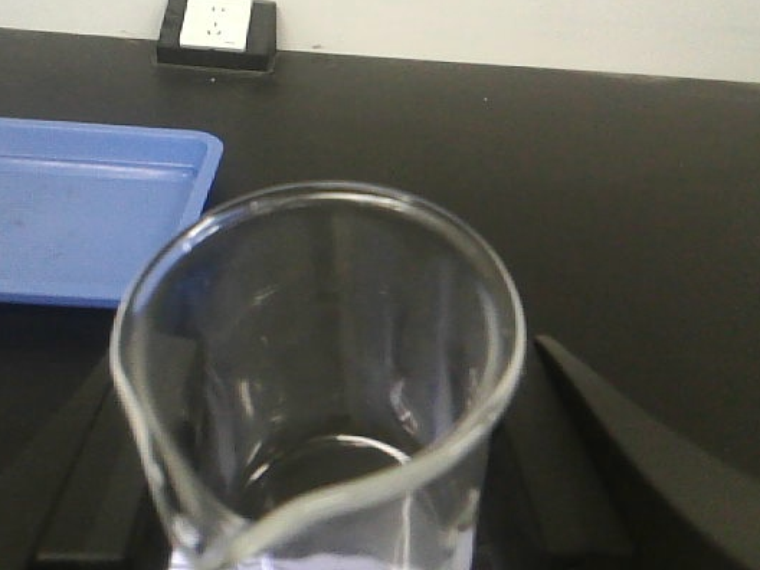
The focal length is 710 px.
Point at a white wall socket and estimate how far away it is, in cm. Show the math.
Position in the image: (215, 22)
Endpoints: (183, 20), (248, 24)
Apparent size = sqrt((248 - 183)^2 + (24 - 20)^2) = 65 px
True size ≈ 8.6 cm
Depth = focal length * true size / apparent size = 710 * 8.6 / 65 = 93.9 cm
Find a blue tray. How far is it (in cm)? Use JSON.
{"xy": [30, 210], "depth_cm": 62.5}
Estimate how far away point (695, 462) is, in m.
0.08
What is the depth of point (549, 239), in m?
0.64
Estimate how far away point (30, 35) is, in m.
1.00
